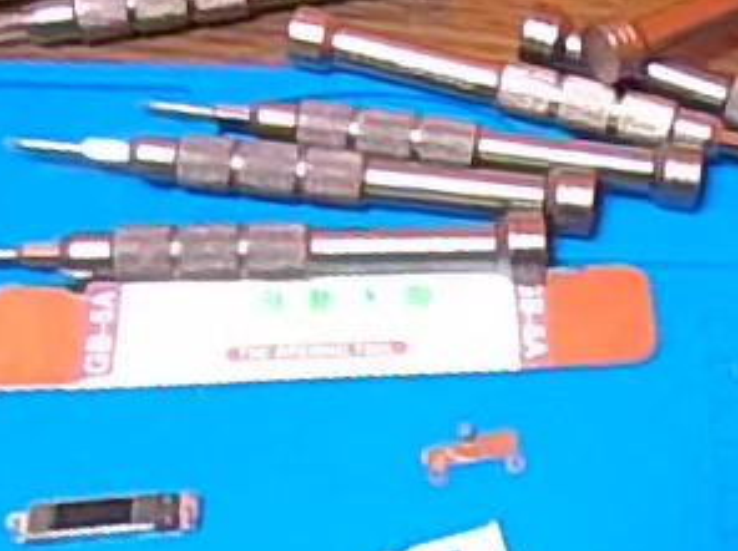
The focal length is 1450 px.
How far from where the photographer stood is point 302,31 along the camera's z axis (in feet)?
0.902

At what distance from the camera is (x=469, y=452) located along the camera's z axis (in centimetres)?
24.0

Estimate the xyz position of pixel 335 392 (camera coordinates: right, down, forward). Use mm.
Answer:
(-5, 20, 247)

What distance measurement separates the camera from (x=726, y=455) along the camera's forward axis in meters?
0.240

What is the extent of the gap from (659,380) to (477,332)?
32 mm

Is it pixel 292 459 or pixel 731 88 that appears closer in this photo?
pixel 292 459

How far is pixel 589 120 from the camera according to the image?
0.265 metres

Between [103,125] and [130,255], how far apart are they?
0.033 metres

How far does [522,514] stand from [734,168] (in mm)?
80

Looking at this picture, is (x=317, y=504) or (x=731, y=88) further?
(x=731, y=88)

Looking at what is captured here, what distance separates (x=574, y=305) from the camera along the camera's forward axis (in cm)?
25.3

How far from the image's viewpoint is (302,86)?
0.902 feet

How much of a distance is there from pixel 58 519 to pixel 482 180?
0.091m

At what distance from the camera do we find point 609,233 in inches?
10.20

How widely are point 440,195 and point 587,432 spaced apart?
0.049 meters

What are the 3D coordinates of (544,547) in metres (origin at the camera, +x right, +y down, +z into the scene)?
(0.028, 0.043, 0.231)

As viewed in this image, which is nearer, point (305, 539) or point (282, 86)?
point (305, 539)

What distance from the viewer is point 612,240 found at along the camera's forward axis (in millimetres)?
259

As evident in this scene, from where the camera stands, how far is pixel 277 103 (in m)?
0.272

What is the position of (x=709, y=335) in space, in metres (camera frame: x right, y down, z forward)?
(0.059, 0.011, 0.250)

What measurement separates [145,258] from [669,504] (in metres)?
0.097
